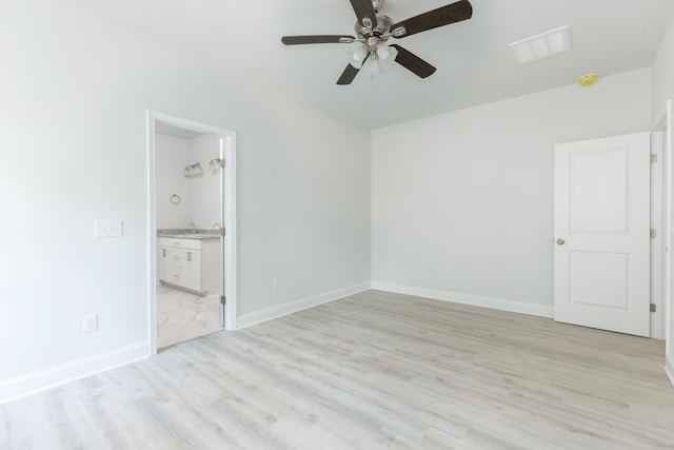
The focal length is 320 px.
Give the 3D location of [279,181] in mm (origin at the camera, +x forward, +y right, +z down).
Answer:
(3920, -706, -531)

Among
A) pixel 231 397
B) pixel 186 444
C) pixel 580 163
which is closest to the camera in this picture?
pixel 186 444

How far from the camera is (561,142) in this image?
12.3ft

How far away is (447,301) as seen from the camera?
458 cm

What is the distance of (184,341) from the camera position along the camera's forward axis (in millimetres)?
3084

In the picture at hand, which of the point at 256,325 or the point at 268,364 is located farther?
the point at 256,325

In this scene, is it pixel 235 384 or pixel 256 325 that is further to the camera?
pixel 256 325

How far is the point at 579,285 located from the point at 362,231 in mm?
2933

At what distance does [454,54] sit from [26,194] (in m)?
3.53

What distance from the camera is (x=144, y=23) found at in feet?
8.39

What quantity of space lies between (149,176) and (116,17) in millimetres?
1236

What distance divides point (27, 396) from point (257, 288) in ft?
6.49

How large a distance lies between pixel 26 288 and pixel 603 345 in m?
4.75

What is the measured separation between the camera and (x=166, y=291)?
525cm

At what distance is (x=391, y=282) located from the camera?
17.2 feet

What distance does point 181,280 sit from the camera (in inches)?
202

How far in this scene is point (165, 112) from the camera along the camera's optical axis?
2836 millimetres

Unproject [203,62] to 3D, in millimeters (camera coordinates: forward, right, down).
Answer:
(3090, -1292, -1572)

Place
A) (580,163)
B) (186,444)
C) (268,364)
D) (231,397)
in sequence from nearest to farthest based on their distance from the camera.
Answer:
1. (186,444)
2. (231,397)
3. (268,364)
4. (580,163)

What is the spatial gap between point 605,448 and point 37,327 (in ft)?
11.5

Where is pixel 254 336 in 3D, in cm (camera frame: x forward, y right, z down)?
(324, -84, 114)

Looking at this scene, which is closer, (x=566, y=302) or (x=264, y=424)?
(x=264, y=424)

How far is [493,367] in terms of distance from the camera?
2.54m
